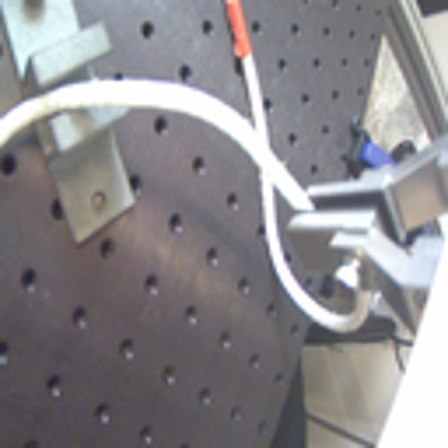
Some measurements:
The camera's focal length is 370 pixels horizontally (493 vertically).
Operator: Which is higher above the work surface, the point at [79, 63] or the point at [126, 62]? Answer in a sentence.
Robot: Of the point at [79, 63] and the point at [126, 62], the point at [79, 63] is higher.
